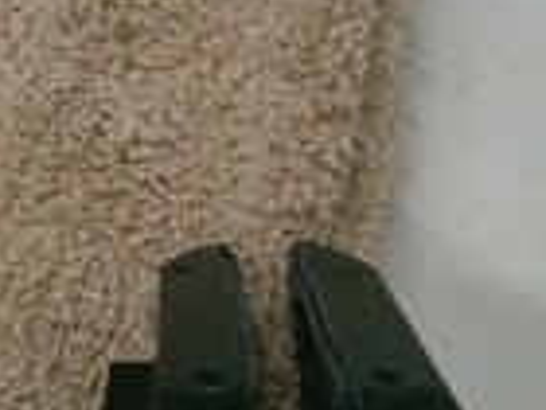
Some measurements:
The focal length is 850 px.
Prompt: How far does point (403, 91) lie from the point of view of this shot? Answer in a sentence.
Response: The camera is separated from point (403, 91) by 13.6 centimeters.

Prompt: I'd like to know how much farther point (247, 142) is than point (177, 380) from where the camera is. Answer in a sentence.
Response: Point (247, 142) sits deeper in the scene than point (177, 380), by 3.3 centimeters.

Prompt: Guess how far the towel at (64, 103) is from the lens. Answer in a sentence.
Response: The towel at (64, 103) lies at roughly 11.8 centimeters from the camera.

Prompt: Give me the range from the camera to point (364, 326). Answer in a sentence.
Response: The distance from the camera to point (364, 326) is 8.0 centimeters.

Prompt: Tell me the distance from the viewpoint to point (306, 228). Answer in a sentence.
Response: The depth of point (306, 228) is 9.8 centimeters.

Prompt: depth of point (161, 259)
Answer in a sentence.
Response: Point (161, 259) lies at roughly 9.9 centimeters from the camera.

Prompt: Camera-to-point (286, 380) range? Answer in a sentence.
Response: From the lens, point (286, 380) is about 9.0 centimeters away.

